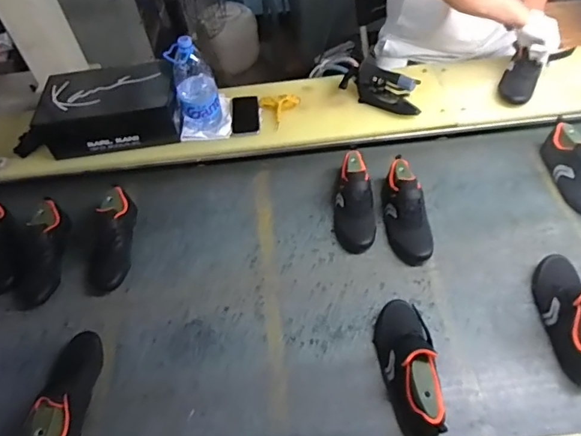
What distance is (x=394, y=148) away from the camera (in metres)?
1.258

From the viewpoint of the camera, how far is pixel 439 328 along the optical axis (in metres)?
0.943

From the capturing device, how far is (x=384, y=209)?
3.677 feet

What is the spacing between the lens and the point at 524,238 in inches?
41.56

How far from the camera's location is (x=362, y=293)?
1001 millimetres

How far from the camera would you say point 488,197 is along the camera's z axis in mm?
1131

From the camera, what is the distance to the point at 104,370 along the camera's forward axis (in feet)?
3.032

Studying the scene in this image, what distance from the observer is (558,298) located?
0.910 m

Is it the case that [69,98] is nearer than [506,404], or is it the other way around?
[506,404]

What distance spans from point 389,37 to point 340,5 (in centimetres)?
94.0

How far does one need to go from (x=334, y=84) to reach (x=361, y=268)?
568mm

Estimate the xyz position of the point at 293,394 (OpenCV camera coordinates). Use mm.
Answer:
(6, 327, 867)

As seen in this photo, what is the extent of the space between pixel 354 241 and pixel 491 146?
463 millimetres

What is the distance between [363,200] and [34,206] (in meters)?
0.789

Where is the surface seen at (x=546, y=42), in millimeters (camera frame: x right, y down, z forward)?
(639, -437, 1188)

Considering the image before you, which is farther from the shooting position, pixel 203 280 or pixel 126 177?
pixel 126 177

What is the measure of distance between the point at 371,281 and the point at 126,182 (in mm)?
674

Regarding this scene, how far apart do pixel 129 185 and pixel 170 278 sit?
309 millimetres

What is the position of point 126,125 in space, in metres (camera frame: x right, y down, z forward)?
(-0.423, -0.237, 1.223)

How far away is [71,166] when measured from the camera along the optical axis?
4.123 ft

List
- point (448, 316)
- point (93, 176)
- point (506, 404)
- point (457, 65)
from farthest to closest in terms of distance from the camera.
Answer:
point (457, 65) > point (93, 176) > point (448, 316) > point (506, 404)

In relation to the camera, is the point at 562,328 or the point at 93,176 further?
the point at 93,176

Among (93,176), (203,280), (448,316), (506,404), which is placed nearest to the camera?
(506,404)
